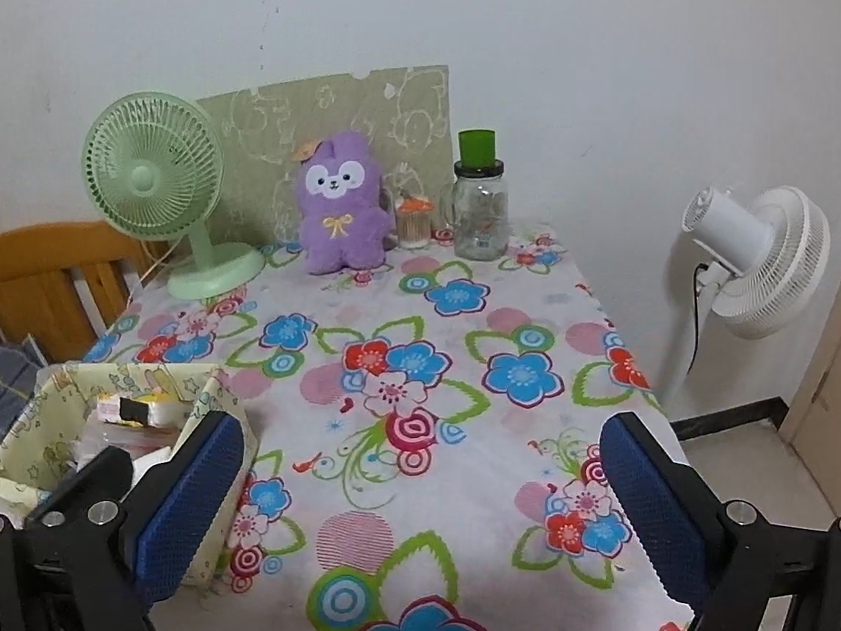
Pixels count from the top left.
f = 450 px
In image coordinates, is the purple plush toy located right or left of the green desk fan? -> right
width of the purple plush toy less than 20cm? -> yes
